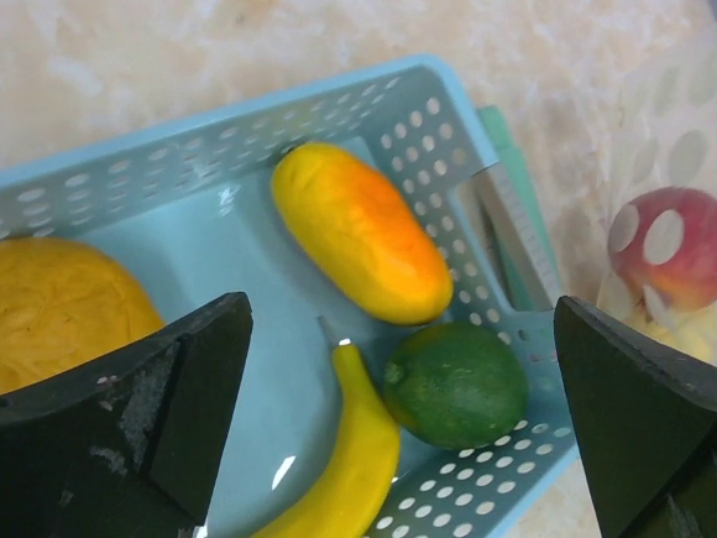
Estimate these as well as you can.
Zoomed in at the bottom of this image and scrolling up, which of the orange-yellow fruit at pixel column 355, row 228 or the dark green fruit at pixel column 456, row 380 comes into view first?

The dark green fruit.

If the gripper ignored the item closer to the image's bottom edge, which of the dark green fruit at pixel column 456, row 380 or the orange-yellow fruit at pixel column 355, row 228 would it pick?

The orange-yellow fruit.

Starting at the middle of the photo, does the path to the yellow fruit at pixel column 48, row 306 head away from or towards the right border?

Away from.

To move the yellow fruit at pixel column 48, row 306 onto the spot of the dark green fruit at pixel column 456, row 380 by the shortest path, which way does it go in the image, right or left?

Right.

